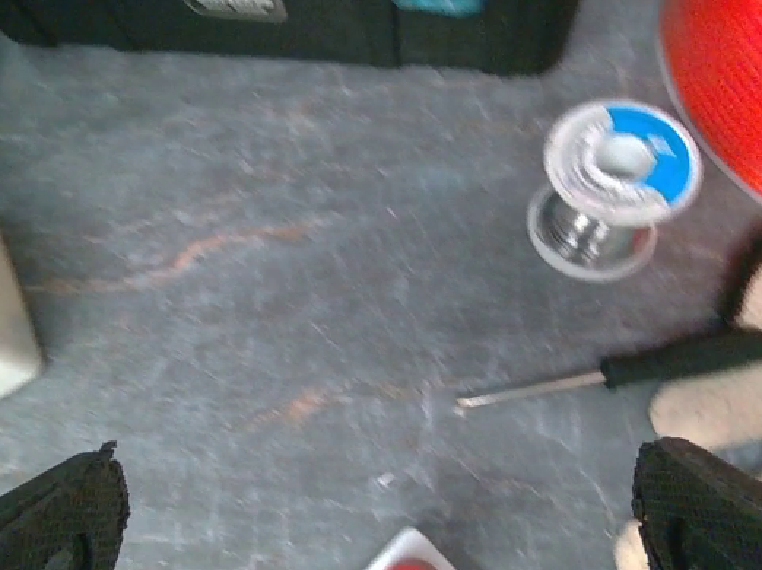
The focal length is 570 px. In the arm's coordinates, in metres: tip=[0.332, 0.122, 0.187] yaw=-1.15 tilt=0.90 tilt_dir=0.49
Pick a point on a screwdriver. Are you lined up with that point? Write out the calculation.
Screwdriver: at (733, 347)
Where the gripper would land if lowered vertically: (402, 515)
Gap right in the image ≈ 0.152 m
Gap up in the image ≈ 0.068 m
Image right, in the arm's axes = (cos(yaw), sin(yaw)) = (cos(-1.15), sin(-1.15)) = (0.408, -0.913)
Image up, in the arm's axes = (-sin(yaw), cos(yaw)) = (0.913, 0.408)
Move = gap right × image right + gap up × image up = 0.152 × (0.408, -0.913) + 0.068 × (0.913, 0.408) = (0.124, -0.111) m
New position = tip + move = (0.332, 0.122) + (0.124, -0.111) = (0.456, 0.011) m
Length of the move = √(0.124² + (-0.111)²) = 0.166 m
Lined up (within 0.02 m)? 0.166 ≥ 0.02, so no
